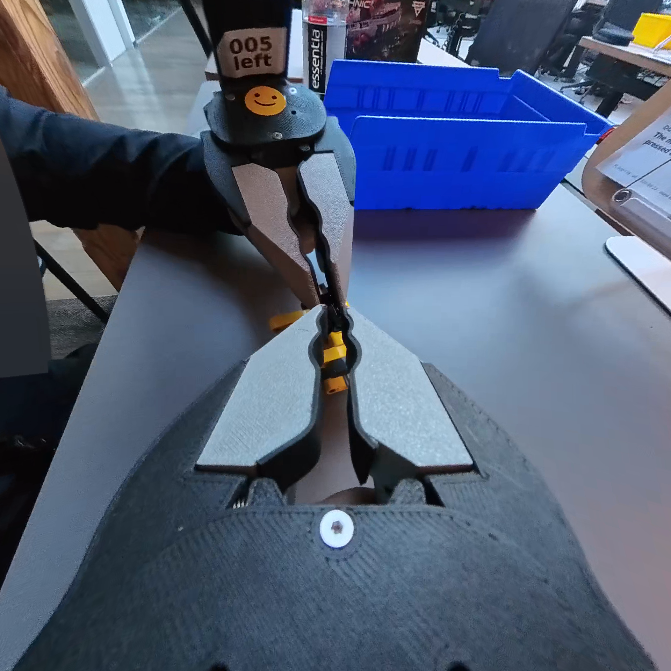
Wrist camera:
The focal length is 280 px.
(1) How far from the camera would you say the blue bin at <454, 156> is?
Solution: About 31.0 cm
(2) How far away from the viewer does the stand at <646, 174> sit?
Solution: About 25.9 cm
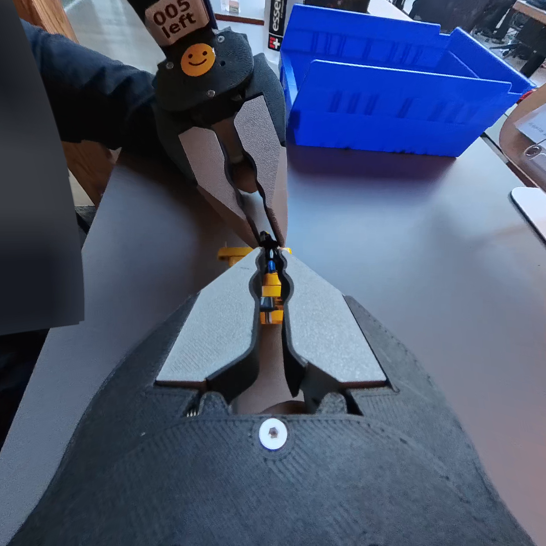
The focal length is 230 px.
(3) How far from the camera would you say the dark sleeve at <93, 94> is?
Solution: About 25.6 cm
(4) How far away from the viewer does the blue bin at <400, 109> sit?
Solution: About 30.4 cm
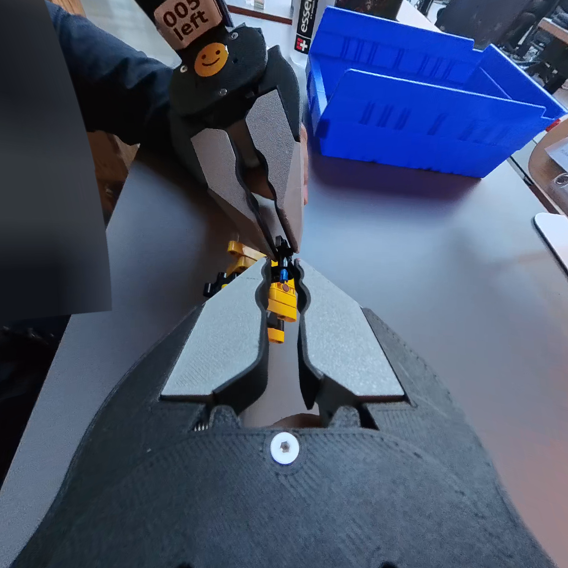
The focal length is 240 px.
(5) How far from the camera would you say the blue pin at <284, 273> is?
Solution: About 13.8 cm
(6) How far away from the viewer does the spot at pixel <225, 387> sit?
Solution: About 6.5 cm
